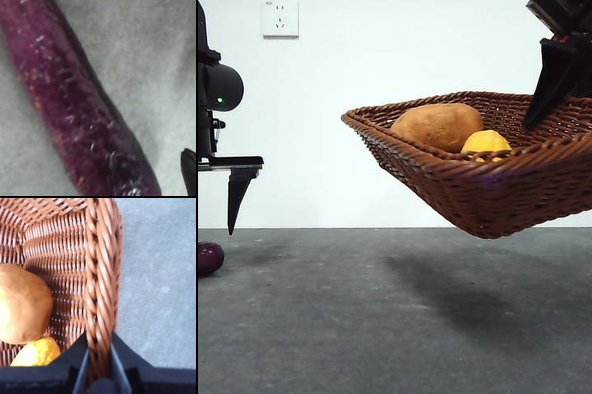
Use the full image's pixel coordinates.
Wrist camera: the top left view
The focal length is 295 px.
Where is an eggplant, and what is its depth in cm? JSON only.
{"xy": [72, 99], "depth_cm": 14.3}
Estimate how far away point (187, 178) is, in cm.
12.5
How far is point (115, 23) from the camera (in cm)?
16.8
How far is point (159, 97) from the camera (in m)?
0.178
